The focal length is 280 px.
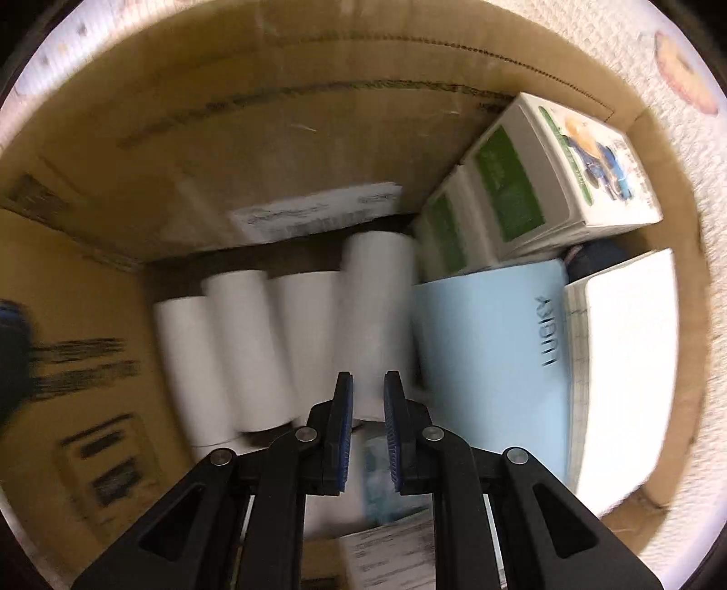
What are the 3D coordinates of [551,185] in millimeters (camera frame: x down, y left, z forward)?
(-46, -71, 81)

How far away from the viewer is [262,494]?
0.052 m

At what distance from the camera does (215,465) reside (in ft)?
0.200

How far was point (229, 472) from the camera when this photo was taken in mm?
60

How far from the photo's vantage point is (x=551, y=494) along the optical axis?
46 mm

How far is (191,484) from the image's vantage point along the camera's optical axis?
0.176ft

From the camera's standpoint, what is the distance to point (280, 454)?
0.229 ft

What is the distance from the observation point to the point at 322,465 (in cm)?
7.0

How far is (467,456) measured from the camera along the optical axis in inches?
2.48

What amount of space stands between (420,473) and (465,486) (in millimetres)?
14

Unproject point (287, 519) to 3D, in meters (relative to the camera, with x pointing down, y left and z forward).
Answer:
(0.046, 0.017, 0.045)

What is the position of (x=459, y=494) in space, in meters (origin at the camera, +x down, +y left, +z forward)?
(0.043, -0.021, 0.050)

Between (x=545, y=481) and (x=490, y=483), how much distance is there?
1.5 cm

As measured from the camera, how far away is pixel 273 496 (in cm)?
5.1
